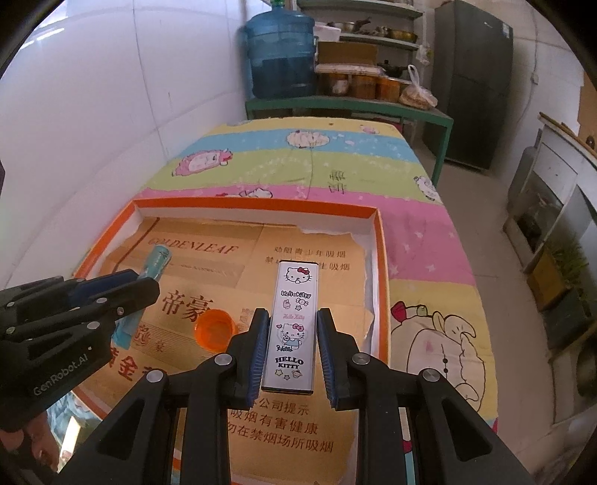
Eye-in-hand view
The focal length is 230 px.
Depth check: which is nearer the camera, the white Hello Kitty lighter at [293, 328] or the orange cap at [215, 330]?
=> The white Hello Kitty lighter.
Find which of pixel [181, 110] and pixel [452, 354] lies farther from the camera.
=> Pixel [181, 110].
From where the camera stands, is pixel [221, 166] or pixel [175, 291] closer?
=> Pixel [175, 291].
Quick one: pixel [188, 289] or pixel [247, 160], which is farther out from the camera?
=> Pixel [247, 160].
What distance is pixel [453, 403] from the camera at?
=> 4.9 centimetres.
